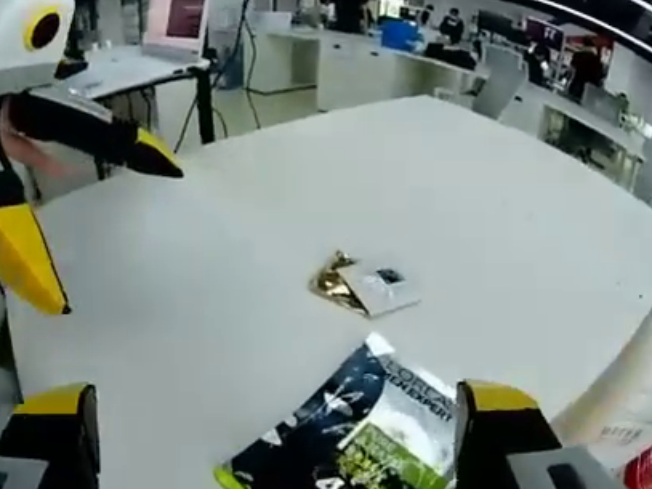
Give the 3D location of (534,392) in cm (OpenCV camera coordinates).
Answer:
(18.0, 12.2, 22.8)

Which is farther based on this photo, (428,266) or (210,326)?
(428,266)

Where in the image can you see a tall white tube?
[641, 375]

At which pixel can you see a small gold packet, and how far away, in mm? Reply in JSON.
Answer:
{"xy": [361, 282], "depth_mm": 312}

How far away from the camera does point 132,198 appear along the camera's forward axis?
391 millimetres

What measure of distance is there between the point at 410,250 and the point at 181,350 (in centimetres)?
24.9

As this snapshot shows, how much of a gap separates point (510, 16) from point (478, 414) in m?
6.09

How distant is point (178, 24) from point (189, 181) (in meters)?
0.36

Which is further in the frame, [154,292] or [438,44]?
[438,44]

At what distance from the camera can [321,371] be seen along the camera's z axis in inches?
9.33

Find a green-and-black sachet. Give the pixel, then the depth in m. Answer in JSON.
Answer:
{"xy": [353, 470], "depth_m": 0.176}

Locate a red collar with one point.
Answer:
[649,480]

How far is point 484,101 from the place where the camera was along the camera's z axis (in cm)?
177.9

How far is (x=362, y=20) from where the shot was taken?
3.55 metres

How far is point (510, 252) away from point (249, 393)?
0.34 m

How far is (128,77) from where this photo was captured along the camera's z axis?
1.526 ft

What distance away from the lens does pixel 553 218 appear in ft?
1.53

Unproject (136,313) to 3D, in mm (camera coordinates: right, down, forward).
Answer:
(-159, 60, 253)

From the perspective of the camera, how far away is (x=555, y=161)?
27.99 inches

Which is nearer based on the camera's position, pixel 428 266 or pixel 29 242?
pixel 29 242

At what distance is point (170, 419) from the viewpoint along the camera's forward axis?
0.617 ft
